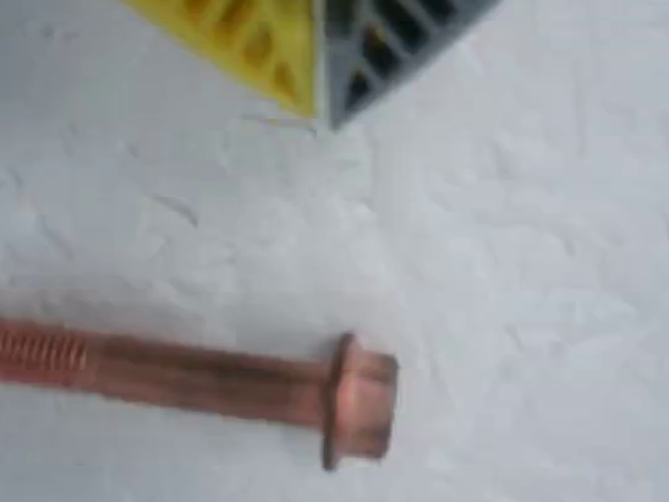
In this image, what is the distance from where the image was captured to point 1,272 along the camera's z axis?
0.155 metres

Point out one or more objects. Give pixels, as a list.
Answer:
- loose bolt (158, 378)

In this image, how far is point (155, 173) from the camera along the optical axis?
6.21 inches

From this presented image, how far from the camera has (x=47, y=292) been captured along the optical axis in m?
0.155

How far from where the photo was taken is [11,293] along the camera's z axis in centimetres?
15.5
